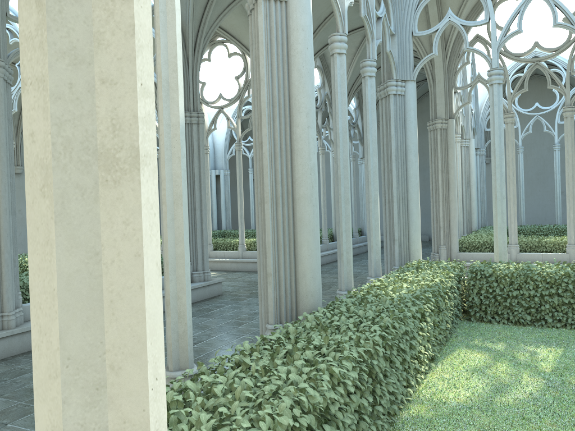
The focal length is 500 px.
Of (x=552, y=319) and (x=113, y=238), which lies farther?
(x=552, y=319)

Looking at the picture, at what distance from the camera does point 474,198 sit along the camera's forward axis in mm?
17036

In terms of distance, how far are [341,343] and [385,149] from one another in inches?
238

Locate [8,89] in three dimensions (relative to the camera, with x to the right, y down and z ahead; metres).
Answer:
(-4.01, -1.81, 7.16)

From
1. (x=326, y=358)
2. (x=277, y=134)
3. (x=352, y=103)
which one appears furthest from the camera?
(x=352, y=103)

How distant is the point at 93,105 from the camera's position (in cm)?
65

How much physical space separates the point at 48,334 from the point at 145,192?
0.72ft

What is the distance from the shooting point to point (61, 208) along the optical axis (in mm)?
634

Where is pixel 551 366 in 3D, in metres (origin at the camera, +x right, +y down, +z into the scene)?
(2.85, 1.63, 5.37)

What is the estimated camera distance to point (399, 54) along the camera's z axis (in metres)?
8.68

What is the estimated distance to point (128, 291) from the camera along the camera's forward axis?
2.17 feet

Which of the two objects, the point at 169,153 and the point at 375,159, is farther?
the point at 375,159

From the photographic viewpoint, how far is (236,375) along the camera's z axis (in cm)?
311

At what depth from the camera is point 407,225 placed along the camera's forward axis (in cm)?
881

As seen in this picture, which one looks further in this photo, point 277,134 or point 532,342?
point 532,342

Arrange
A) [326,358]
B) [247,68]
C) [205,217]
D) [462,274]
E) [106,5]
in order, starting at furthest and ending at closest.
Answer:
[247,68] > [205,217] > [462,274] > [326,358] > [106,5]

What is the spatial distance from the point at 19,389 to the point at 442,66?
454 inches

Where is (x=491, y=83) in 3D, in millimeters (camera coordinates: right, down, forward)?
(3370, -2174, 8222)

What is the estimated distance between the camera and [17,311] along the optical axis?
701cm

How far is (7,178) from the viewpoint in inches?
271

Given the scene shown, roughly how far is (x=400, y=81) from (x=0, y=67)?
20.4 feet

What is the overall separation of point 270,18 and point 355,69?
46.9 feet

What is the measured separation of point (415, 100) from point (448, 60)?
16.1 ft
